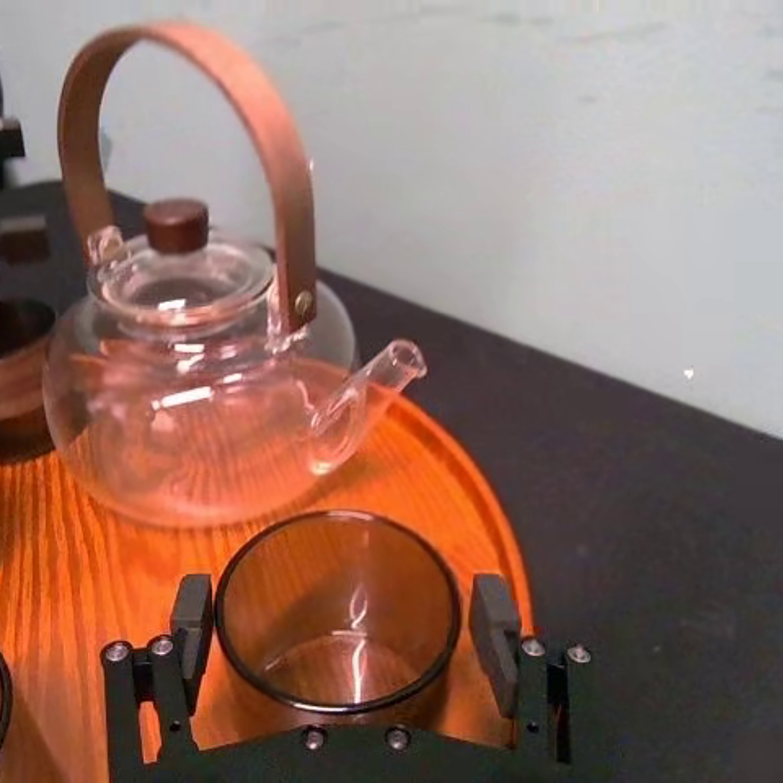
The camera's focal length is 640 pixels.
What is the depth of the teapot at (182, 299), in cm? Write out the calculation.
Physical span ≈ 19.3 cm
Opposite edges: (64, 84), (293, 500)
Span in pixels = √((293 − 64)² + (500 − 84)²) = 475 px
Distance from the camera = focal length × physical span / span in pixels = 640 × 19.3 / 475 = 26.0 cm
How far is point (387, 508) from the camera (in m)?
0.29
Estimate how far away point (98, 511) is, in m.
0.29
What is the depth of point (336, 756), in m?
0.12
